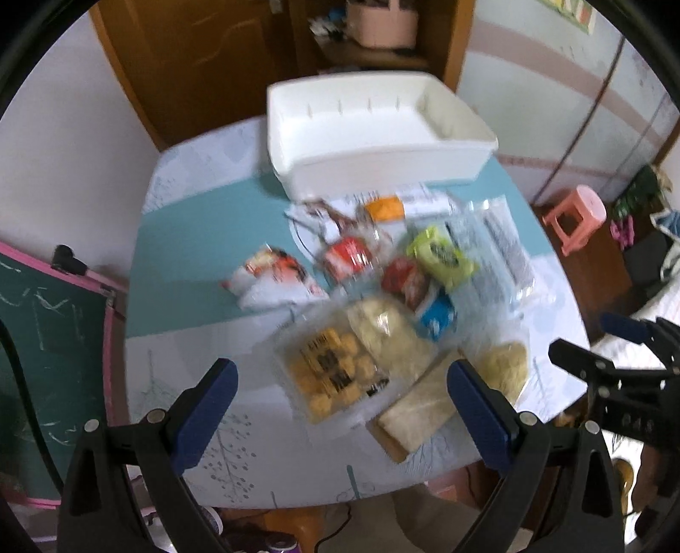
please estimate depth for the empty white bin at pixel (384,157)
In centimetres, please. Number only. 29.7
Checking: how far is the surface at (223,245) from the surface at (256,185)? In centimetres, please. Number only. 11.0
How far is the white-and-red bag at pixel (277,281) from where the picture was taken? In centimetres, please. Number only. 24.6
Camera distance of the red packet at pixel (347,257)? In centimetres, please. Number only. 27.9
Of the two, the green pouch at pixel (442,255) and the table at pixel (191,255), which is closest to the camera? green pouch
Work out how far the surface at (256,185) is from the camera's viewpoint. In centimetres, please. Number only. 37.6
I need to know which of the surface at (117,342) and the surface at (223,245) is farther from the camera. surface at (117,342)
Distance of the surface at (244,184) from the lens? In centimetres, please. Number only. 38.0
